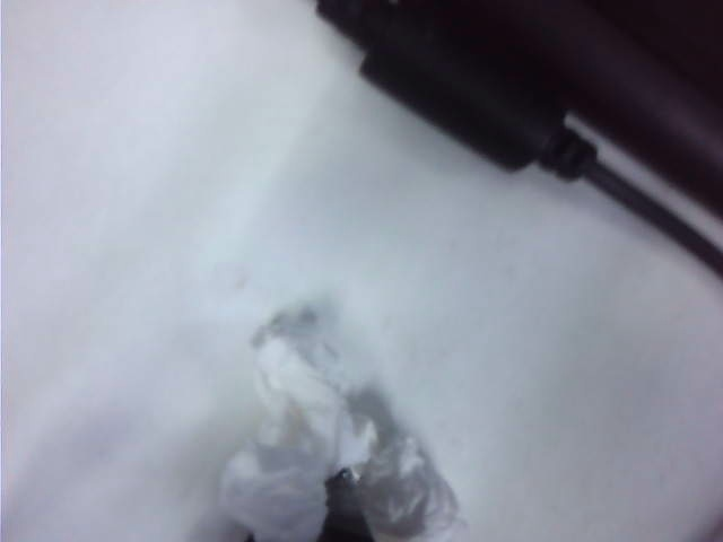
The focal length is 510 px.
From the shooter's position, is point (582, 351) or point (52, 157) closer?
point (52, 157)

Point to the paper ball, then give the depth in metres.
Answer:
(296, 456), 0.103 metres

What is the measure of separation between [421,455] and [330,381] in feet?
0.085

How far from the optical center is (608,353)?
0.114 m

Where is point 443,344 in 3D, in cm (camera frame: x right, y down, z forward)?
(1.6, 1.6, 10.7)

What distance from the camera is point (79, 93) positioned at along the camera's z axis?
91 millimetres

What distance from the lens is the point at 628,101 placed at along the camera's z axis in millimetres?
90

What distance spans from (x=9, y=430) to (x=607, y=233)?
126mm

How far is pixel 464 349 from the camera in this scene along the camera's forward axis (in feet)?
0.353

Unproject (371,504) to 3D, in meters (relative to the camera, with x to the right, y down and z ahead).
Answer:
(0.001, 0.048, 0.105)

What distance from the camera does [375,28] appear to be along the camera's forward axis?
3.43 inches

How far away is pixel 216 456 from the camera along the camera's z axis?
0.103 metres

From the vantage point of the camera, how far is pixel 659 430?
11.9 centimetres

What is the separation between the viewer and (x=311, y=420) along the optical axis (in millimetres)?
103

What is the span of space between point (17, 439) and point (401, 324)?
0.253 feet
